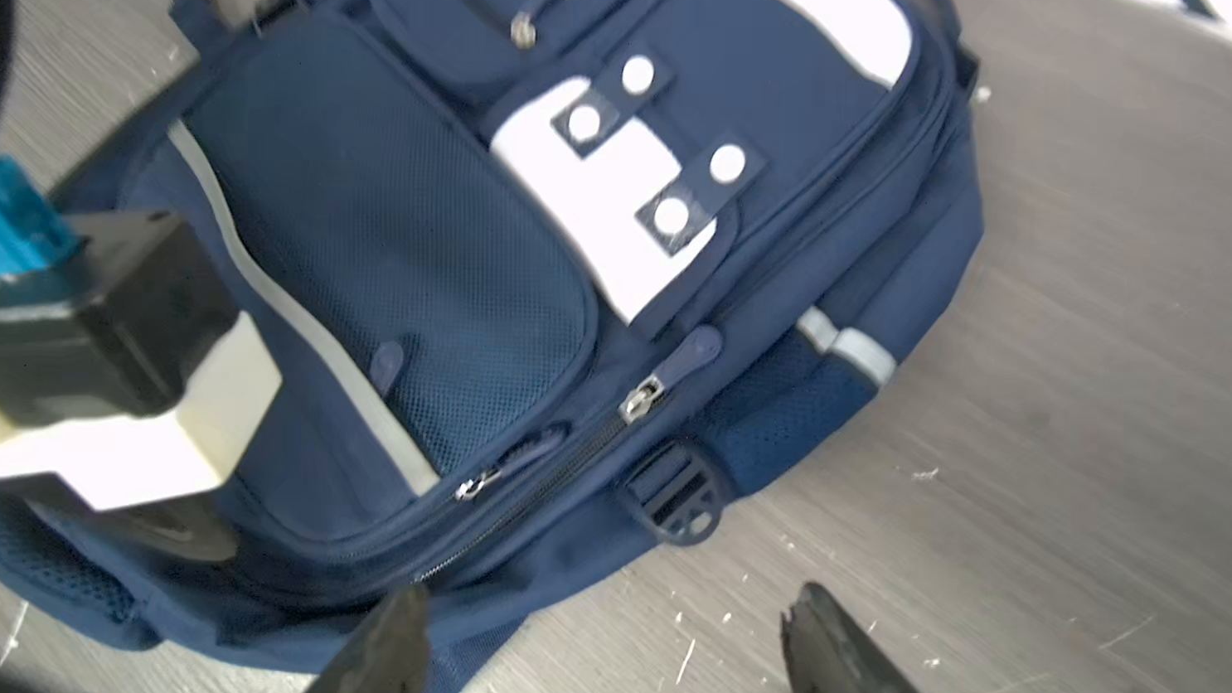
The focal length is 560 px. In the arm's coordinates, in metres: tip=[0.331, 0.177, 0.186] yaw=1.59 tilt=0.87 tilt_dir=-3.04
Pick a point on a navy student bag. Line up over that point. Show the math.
Navy student bag: pixel (565, 173)
Going straight down, the gripper lands at: (648, 564)
Error right in the image ≈ -0.030 m
Error up in the image ≈ 0.156 m
Image right, in the arm's axes = (cos(yaw), sin(yaw)) = (cos(1.59), sin(1.59)) = (-0.019, 1.000)
Image up, in the arm's axes = (-sin(yaw), cos(yaw)) = (-1.000, -0.019)
Move = error right * image right + error up * image up = -0.030 * (-0.019, 1.000) + 0.156 * (-1.000, -0.019) = (-0.155, -0.033) m
Target = tip + move = (0.331, 0.177) + (-0.155, -0.033) = (0.176, 0.144) m
Length of the move = sqrt((-0.155)^2 + (-0.033)^2) = 0.158 m
Already lined up (within 0.02 m)? 0.158 >= 0.02, so no
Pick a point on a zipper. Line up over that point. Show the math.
Zipper: pixel (698, 350)
Going straight down, the gripper lands at: (648, 564)
Error right in the image ≈ 0.024 m
Error up in the image ≈ 0.076 m
Image right, in the arm's axes = (cos(yaw), sin(yaw)) = (cos(1.59), sin(1.59)) = (-0.019, 1.000)
Image up, in the arm's axes = (-sin(yaw), cos(yaw)) = (-1.000, -0.019)
Move = error right * image right + error up * image up = 0.024 * (-0.019, 1.000) + 0.076 * (-1.000, -0.019) = (-0.076, 0.023) m
Target = tip + move = (0.331, 0.177) + (-0.076, 0.023) = (0.255, 0.200) m
Length of the move = sqrt((-0.076)^2 + 0.023^2) = 0.079 m
Already lined up (within 0.02 m)? 0.079 >= 0.02, so no
